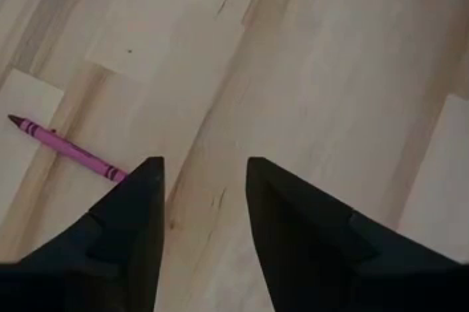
- Is the magenta crayon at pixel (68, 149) farther from the right or left edge of the photo?
- right
- Suppose someone pokes the magenta crayon so it slides right in the picture; does it go toward the centre or away from the centre of the frame?
- toward the centre
